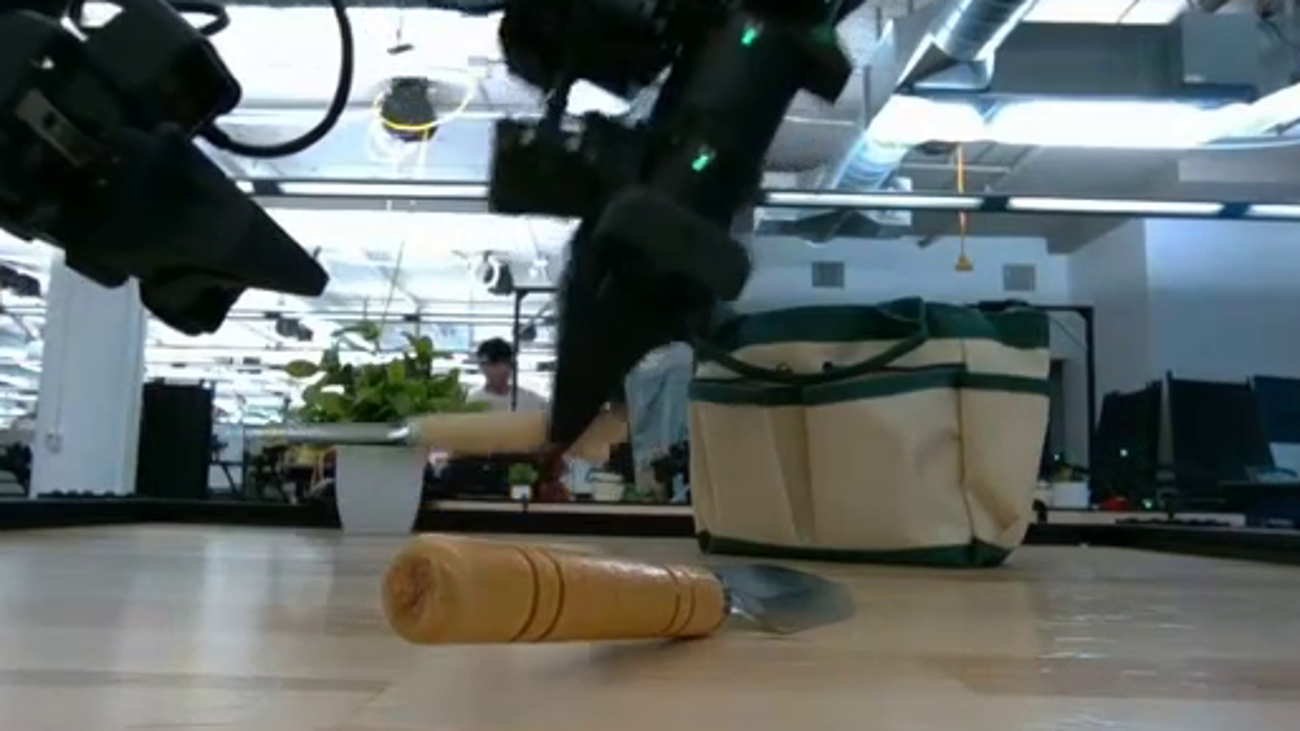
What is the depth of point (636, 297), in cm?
33.5
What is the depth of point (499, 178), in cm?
34.5
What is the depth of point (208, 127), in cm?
39.8
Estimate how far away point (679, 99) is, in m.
0.356
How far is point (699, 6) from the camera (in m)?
0.367
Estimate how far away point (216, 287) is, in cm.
34.8
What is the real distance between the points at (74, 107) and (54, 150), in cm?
3.8
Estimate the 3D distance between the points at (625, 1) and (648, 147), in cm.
6.3
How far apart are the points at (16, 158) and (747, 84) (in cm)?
27.8
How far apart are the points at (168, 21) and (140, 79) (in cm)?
2.7
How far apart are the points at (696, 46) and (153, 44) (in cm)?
22.6
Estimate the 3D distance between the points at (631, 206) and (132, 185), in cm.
19.1
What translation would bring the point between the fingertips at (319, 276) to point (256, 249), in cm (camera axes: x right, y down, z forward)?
-2.2, -1.0, -1.0
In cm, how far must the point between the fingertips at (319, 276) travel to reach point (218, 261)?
3.9
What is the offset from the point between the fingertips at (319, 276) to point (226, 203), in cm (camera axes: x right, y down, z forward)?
-3.3, -2.8, -1.3
